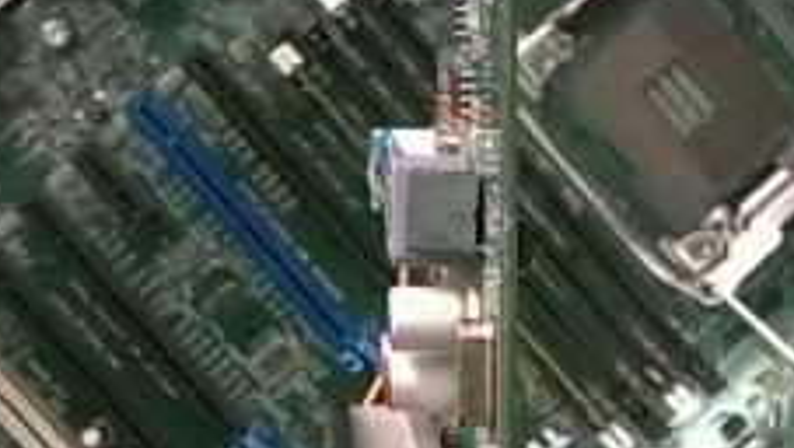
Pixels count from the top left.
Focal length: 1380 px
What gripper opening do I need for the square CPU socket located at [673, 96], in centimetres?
It measures about 5.8 centimetres.
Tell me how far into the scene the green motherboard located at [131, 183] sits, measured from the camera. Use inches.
Depth: 15.3 inches.
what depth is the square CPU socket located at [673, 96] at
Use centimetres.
It's about 39.1 centimetres away.
